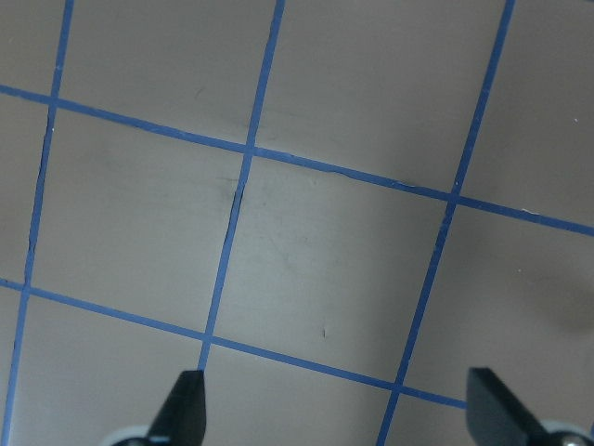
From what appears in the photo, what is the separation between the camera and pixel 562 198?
0.477 metres

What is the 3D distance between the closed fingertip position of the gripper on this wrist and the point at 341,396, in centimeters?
40.3

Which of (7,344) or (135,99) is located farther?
(7,344)

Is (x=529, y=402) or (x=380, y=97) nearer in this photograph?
(x=380, y=97)

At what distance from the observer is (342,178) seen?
494mm

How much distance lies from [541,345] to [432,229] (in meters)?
0.189

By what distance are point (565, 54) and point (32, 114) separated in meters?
0.608

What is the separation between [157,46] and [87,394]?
1.459ft

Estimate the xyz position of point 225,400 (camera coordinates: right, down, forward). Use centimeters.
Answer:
(-9.5, 22.5, 54.3)

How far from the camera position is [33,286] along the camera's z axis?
1.781ft

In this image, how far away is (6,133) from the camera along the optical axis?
0.518 m

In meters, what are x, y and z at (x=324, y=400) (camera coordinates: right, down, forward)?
(0.028, 0.220, 0.533)

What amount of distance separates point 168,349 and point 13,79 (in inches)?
14.78

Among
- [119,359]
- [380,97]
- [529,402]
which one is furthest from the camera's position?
[119,359]

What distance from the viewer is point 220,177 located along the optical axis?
1.655 feet

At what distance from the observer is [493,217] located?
486 millimetres

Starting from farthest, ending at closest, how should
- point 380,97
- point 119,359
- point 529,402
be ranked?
point 119,359
point 529,402
point 380,97

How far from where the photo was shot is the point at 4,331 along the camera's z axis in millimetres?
555

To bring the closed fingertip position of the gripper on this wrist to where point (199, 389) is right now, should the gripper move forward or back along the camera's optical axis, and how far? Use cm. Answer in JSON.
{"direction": "back", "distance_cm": 2.3}

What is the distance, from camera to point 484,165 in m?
0.479

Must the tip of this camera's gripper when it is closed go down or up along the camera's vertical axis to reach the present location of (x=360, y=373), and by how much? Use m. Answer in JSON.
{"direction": "down", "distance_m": 0.127}

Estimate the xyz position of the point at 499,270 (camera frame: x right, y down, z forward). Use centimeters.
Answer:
(22.8, 5.6, 49.4)

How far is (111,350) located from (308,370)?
0.826 ft

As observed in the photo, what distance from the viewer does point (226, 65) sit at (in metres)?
0.486

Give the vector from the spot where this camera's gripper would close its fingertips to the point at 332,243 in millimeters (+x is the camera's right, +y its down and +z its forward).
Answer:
(25, -33, 344)

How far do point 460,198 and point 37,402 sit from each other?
59.9 cm
